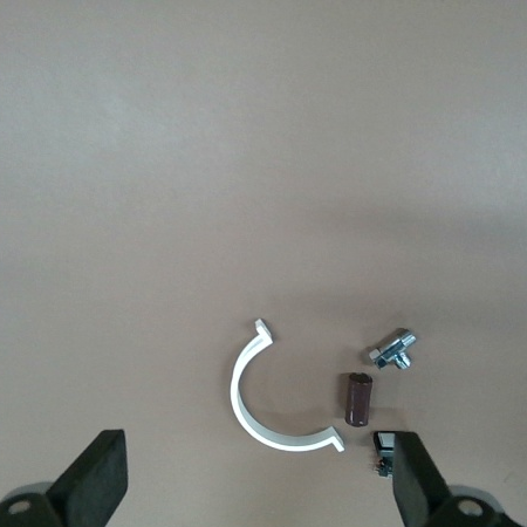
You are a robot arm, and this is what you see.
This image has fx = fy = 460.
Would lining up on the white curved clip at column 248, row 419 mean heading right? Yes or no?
no
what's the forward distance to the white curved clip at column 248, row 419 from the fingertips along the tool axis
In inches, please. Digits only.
15.7
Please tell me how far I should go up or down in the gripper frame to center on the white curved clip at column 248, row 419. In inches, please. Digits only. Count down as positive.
5.6
